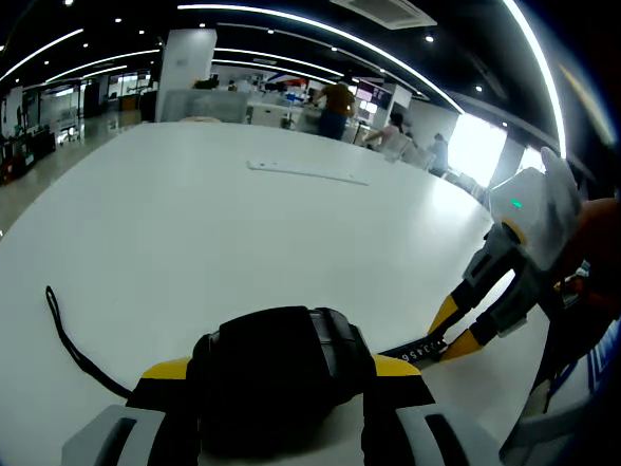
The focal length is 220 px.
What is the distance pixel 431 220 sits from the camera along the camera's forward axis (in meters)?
0.505

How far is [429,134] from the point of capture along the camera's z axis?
5.233m

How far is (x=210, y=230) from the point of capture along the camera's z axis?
236 mm

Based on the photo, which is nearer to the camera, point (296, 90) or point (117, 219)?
point (117, 219)

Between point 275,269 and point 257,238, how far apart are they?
0.051m

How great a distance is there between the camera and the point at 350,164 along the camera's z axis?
2.250 feet

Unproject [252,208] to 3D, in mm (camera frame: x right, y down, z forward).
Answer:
(-78, -34, 299)

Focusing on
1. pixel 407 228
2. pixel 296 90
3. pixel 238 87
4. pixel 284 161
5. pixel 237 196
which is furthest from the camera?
pixel 296 90

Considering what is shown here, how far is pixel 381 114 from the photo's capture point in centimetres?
332.1

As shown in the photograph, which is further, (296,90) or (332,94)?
(296,90)

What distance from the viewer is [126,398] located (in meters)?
0.074

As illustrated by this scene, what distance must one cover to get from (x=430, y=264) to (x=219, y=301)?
1.010 ft

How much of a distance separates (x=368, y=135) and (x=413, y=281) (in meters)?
3.556

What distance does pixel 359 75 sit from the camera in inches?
214.96

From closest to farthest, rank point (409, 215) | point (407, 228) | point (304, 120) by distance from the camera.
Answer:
point (407, 228) → point (409, 215) → point (304, 120)

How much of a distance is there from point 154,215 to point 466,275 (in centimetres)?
35.8

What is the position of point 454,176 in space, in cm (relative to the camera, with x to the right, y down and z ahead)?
(347.4, -140.1, 447.3)

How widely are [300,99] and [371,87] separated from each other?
2.351 metres

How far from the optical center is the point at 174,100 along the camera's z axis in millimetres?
813

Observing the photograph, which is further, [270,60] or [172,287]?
[270,60]

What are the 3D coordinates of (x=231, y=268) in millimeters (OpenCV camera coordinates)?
(-74, 33, 200)

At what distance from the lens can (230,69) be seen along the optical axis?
457.4 cm

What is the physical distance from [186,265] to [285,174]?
1.003 ft
